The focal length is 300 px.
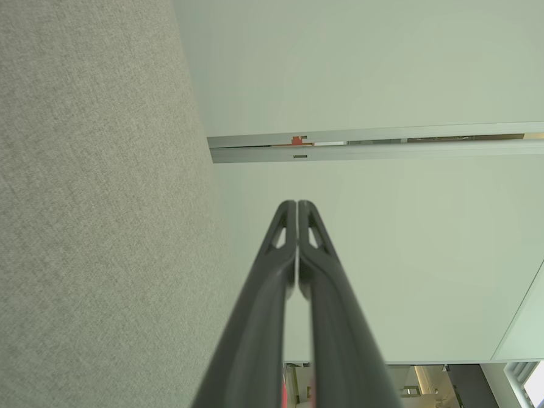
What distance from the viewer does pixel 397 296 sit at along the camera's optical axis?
0.99 m

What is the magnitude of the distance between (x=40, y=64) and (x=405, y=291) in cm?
106.5

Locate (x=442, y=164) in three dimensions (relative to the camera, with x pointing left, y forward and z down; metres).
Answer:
(-0.434, 0.722, -0.101)

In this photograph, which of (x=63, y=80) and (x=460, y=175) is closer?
(x=63, y=80)

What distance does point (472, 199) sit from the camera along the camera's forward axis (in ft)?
2.51

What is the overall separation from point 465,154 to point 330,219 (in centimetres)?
38.2

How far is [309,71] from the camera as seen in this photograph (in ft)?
2.09

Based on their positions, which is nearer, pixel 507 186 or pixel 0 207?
pixel 0 207

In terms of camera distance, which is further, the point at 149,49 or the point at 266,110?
the point at 266,110

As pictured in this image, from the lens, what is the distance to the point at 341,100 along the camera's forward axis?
66.5 centimetres

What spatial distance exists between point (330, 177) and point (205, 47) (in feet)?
1.41

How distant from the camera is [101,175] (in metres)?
0.21

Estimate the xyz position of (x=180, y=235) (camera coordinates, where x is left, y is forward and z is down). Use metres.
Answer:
(0.096, 0.320, 0.033)

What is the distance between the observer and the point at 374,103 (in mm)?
658

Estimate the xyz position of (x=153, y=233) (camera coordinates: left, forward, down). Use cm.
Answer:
(10.5, 27.1, 2.6)

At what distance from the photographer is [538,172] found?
701 mm

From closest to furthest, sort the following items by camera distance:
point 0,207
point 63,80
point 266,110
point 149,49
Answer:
point 0,207, point 63,80, point 149,49, point 266,110

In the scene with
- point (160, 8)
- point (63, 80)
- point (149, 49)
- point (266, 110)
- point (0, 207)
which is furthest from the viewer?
point (266, 110)

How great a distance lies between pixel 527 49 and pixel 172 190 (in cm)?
74.7

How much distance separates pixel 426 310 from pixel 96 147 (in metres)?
1.12

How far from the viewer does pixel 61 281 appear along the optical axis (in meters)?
0.18

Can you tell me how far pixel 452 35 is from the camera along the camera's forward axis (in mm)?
563

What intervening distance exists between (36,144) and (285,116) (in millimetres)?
590
